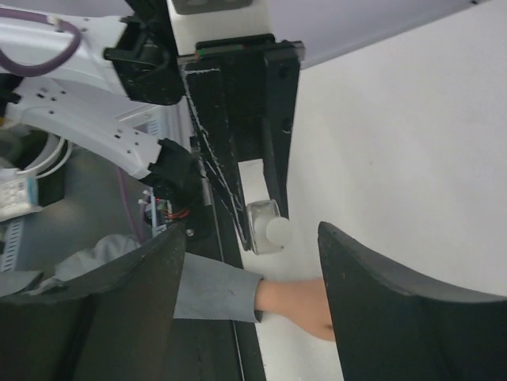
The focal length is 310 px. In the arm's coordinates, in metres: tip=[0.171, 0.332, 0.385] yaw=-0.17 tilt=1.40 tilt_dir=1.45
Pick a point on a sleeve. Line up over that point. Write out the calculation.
Sleeve: pixel (217, 291)
Going straight down, the gripper lands at: (314, 322)
Offset right in the image ≈ -0.140 m
Offset up in the image ≈ 0.044 m
Image right, in the arm's axes = (cos(yaw), sin(yaw)) = (cos(-0.17), sin(-0.17)) = (0.986, -0.169)
Image up, in the arm's axes = (-sin(yaw), cos(yaw)) = (0.169, 0.986)
Move = offset right × image right + offset up × image up = -0.140 × (0.986, -0.169) + 0.044 × (0.169, 0.986) = (-0.131, 0.067) m
New position = tip + move = (0.171, 0.332) + (-0.131, 0.067) = (0.040, 0.399) m
Length of the move = √((-0.131)² + 0.067²) = 0.147 m
Lined up to begin with (within 0.02 m)? 0.147 ≥ 0.02, so no
